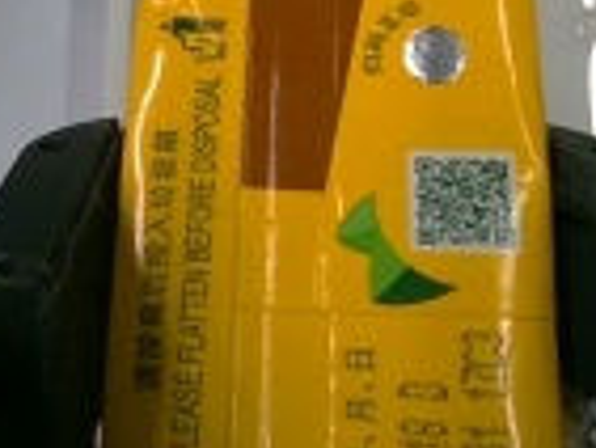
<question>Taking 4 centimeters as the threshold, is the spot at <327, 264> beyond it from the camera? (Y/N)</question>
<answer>Y</answer>
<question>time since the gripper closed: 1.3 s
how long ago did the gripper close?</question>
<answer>1.3 s ago</answer>
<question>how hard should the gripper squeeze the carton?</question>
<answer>gently, so it doesn't crush or leak</answer>
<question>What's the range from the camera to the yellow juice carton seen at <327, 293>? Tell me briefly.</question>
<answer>Close to 7.4 centimeters.</answer>
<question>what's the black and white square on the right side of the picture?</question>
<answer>a qr code</answer>
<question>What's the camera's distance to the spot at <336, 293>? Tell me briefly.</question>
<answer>Looks like 7.4 centimeters.</answer>
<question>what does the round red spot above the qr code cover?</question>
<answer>it's silver, not red, and looks like the foil straw hole</answer>
